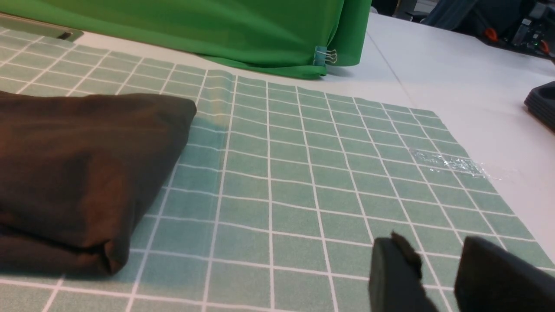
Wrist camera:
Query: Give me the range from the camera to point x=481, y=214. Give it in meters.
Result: 0.446 m
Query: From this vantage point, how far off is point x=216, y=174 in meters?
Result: 0.398 m
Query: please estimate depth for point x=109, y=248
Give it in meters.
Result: 0.269 m
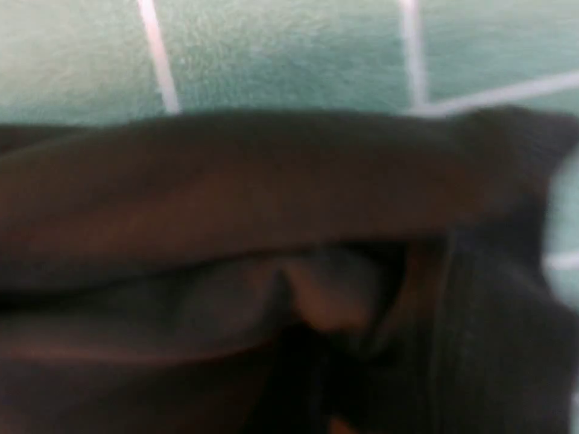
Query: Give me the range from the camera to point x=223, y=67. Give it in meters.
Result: 0.110 m
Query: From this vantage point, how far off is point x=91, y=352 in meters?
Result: 0.119 m
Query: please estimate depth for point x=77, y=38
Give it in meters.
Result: 0.106 m
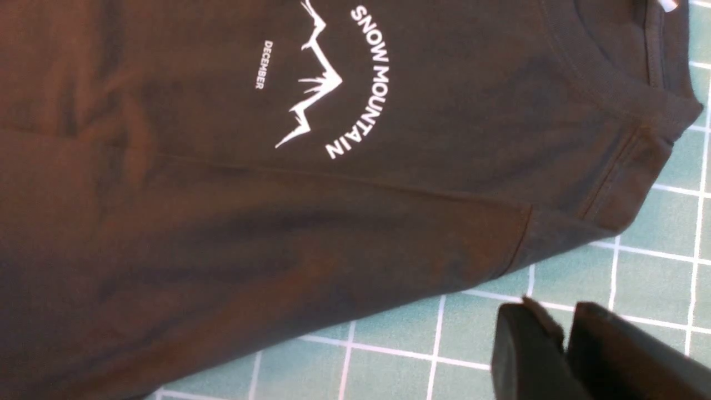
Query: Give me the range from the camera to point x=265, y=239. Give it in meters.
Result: 0.280 m
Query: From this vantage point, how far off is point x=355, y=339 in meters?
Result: 0.282 m
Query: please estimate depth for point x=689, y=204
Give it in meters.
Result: 0.303 m
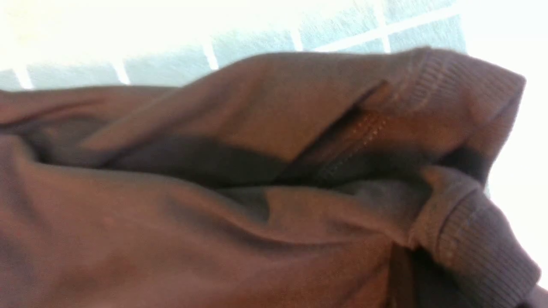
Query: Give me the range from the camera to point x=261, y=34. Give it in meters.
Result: 0.209 m
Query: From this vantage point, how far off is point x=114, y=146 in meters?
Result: 0.176 m
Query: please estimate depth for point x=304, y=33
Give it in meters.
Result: 0.211 m
